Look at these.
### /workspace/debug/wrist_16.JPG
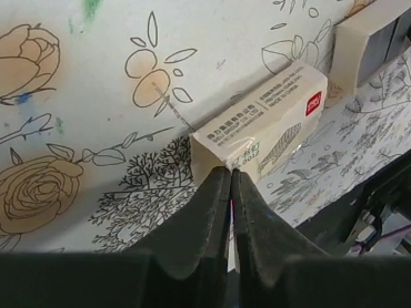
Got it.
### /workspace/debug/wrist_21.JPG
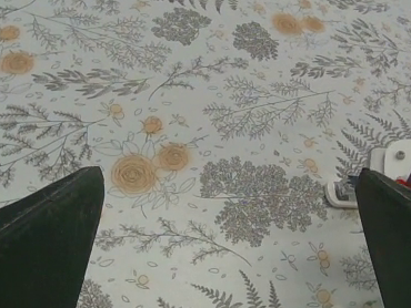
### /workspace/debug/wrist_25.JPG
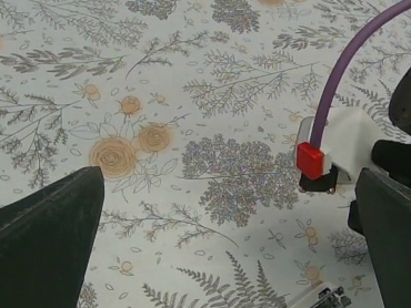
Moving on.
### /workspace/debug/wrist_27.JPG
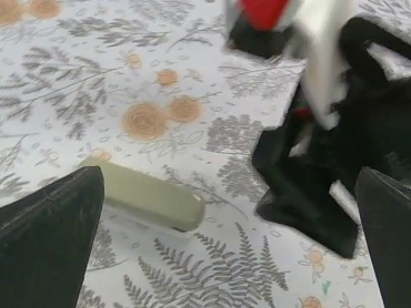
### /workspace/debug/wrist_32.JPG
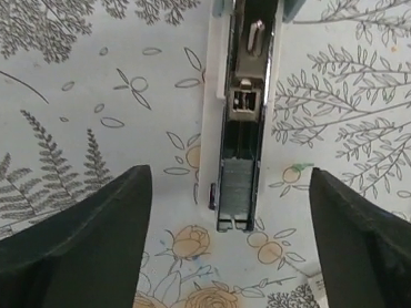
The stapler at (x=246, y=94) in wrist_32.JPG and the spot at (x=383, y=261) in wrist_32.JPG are 93 millimetres apart.
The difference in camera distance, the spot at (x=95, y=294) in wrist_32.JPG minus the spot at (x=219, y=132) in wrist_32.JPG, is -100 millimetres.
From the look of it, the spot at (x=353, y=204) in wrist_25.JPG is 310 millimetres from the camera.
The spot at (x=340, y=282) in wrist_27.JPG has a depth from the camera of 385 millimetres.
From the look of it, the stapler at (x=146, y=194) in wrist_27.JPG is 340 millimetres from the camera.
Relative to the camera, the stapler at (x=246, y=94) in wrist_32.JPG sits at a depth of 159 millimetres.
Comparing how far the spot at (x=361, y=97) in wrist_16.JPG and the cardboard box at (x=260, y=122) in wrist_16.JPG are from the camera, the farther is the spot at (x=361, y=97) in wrist_16.JPG.
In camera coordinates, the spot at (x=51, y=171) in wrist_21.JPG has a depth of 382 millimetres.
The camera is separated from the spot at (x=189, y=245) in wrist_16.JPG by 83 millimetres.
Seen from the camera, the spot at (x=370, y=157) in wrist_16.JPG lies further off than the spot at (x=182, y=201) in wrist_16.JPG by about 143 millimetres.
